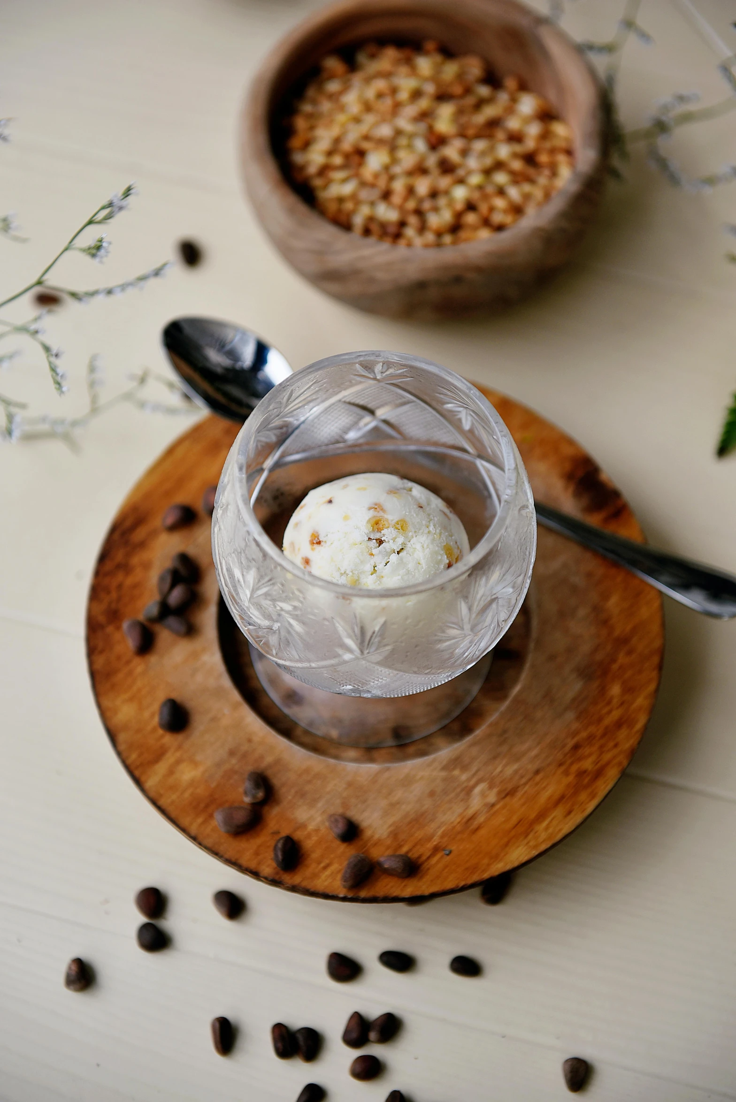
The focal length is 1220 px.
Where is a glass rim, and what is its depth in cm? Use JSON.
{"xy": [440, 576], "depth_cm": 27.1}
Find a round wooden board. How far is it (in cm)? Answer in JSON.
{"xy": [422, 784], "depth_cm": 32.3}
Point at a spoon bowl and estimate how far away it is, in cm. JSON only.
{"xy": [223, 365], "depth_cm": 37.0}
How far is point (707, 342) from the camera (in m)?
0.409
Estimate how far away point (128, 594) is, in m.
0.344
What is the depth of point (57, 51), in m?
0.441
